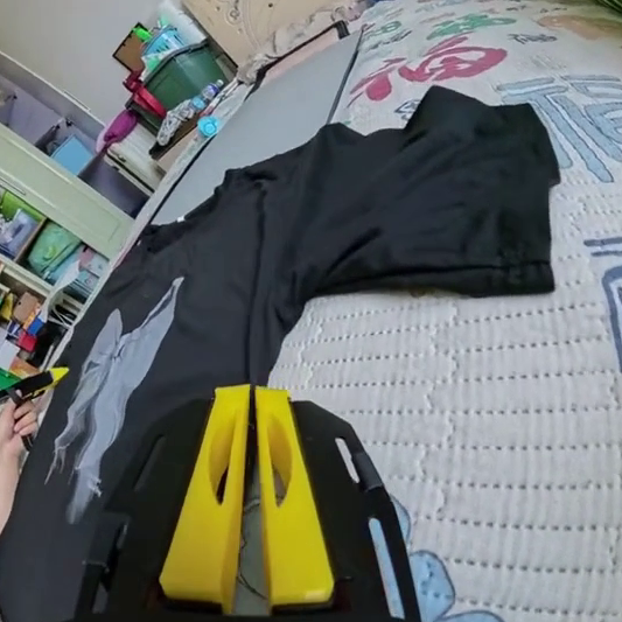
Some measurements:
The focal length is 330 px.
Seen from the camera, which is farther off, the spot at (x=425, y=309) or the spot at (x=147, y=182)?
spot at (x=147, y=182)
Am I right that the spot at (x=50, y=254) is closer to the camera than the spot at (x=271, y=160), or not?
No
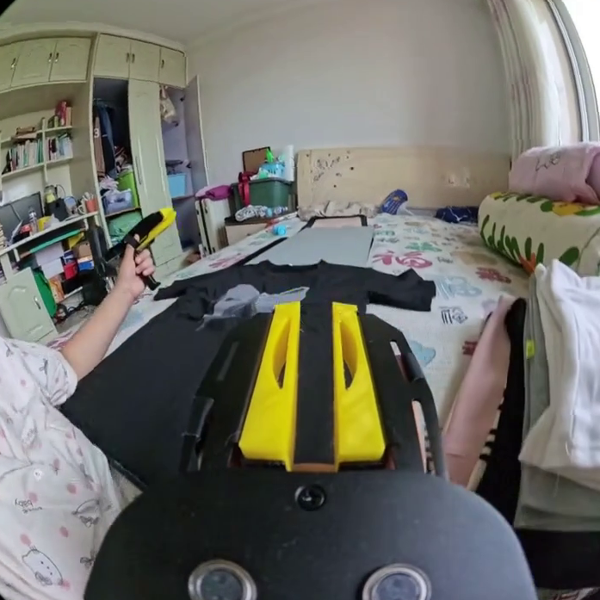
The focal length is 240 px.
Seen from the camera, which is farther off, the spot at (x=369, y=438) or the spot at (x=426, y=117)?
spot at (x=426, y=117)
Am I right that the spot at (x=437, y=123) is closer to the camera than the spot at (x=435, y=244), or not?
No
